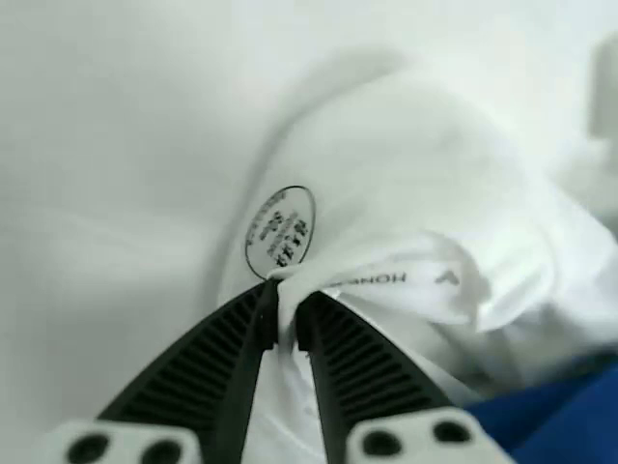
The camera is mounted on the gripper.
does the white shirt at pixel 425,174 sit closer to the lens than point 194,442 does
No.
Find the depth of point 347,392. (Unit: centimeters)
About 9.1 centimeters.
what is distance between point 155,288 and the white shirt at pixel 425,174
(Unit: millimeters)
About 99 millimeters.
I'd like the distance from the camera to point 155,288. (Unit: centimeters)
About 15.4 centimeters.
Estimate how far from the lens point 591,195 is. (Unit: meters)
About 0.140 meters.
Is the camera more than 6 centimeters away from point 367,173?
Yes.
